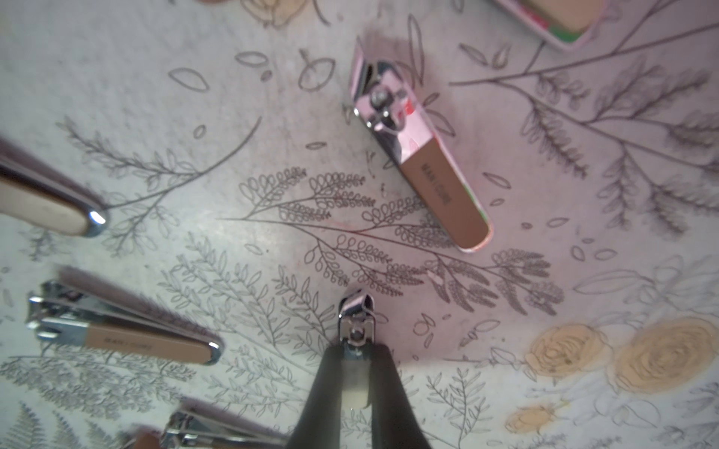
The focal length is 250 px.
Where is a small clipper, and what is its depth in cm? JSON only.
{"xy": [388, 108], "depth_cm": 5.4}
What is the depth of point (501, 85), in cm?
6.3
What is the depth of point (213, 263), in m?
0.082
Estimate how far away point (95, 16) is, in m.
0.057
